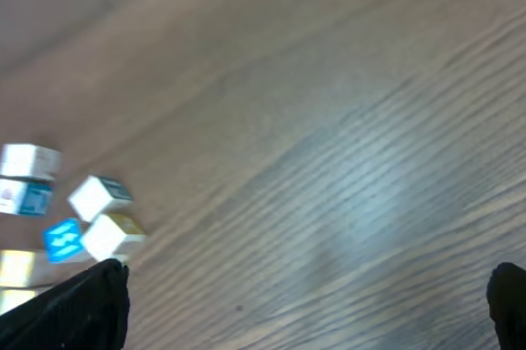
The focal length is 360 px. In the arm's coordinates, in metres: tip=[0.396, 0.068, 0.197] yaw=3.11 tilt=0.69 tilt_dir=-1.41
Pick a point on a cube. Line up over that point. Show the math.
Cube: pixel (100, 195)
Spot straight below the gripper: (357, 251)
Offset right in the picture ≈ -0.224 m
Offset up in the picture ≈ 0.045 m
Picture right, in the arm's axes = (cos(yaw), sin(yaw)) = (cos(3.11), sin(3.11)) = (-1.000, 0.032)
Picture up, in the arm's axes = (-sin(yaw), cos(yaw)) = (-0.032, -1.000)
Move = offset right · picture right + offset up · picture up = -0.224 · (-1.000, 0.032) + 0.045 · (-0.032, -1.000) = (0.223, -0.052) m
Goal = tip + move = (0.396, 0.068) + (0.223, -0.052) = (0.619, 0.016) m
Length of the move = √(0.223² + (-0.052)²) = 0.229 m
Lined up to begin with (within 0.02 m)? 0.229 ≥ 0.02, so no
